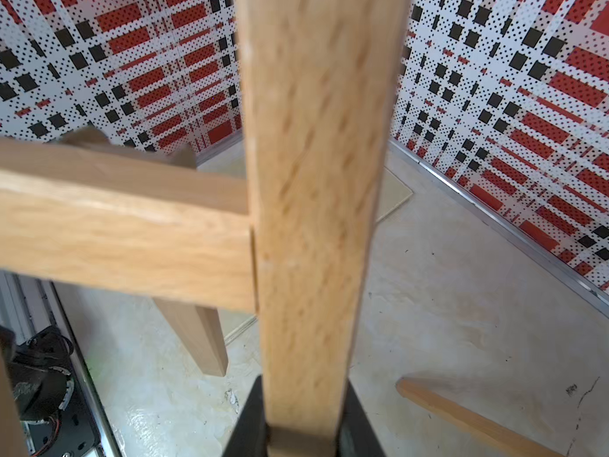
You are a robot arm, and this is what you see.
For this image, is the camera closer to the surface at (200, 89) or not, when compared with the surface at (209, 8)? nope
Which is farther from the spot the photo was taken from, the surface at (20, 68) or the surface at (147, 222)? Reply in plain English. the surface at (20, 68)
Distance, the surface at (433, 190) to the surface at (200, 89)? Reply in plain English. Estimated: 54.2 centimetres.
Which is nearer to the camera, would you say: the surface at (453, 6) or the surface at (586, 15)? Reply in plain English. Should be the surface at (586, 15).
distance camera the surface at (433, 190)
Reply in plain English. 64.1 centimetres from the camera.
What's the straight distance from the surface at (453, 6) over to the surface at (147, 222)? Reply in plain English. ~61.6 centimetres
